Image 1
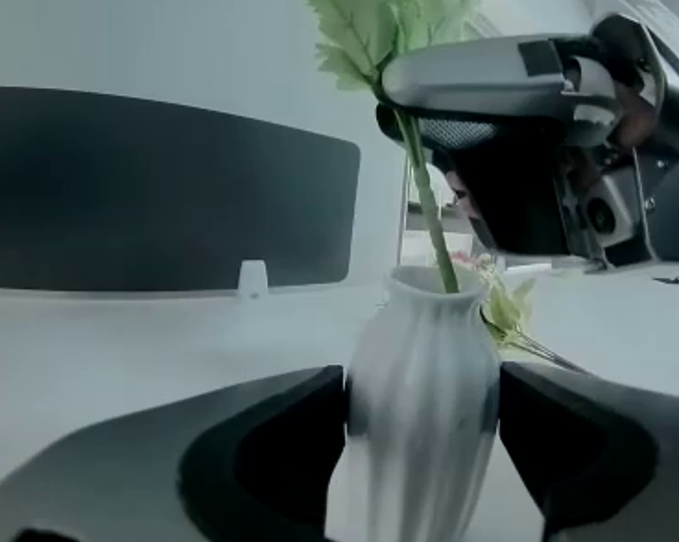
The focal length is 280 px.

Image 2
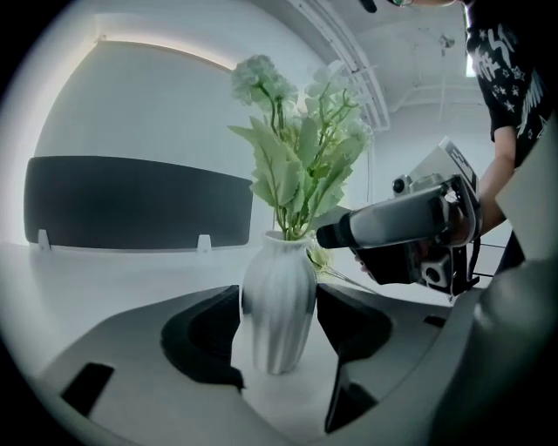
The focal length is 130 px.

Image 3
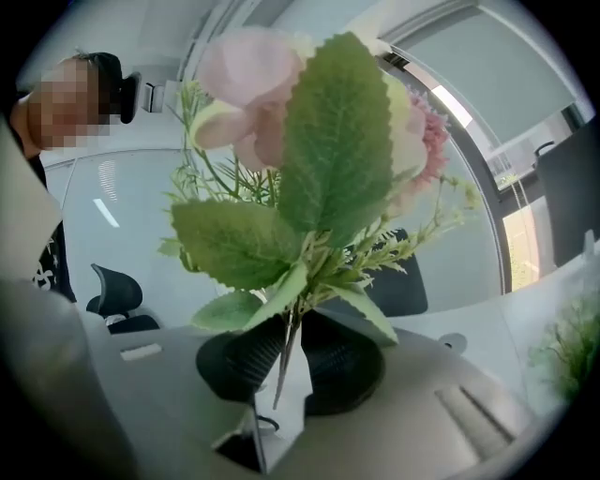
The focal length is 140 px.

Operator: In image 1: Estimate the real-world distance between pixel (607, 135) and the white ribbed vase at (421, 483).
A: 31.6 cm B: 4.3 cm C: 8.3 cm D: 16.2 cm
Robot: D
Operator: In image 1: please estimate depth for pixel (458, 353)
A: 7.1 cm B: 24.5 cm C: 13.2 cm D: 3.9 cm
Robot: A
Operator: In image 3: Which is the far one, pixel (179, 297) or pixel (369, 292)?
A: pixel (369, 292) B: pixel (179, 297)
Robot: B
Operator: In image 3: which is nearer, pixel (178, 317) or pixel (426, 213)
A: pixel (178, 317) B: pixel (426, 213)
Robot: B
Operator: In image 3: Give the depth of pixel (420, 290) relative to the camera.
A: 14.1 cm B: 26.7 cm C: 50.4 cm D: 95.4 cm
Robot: B
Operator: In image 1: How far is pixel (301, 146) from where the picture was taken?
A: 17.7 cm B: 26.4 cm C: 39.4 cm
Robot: C
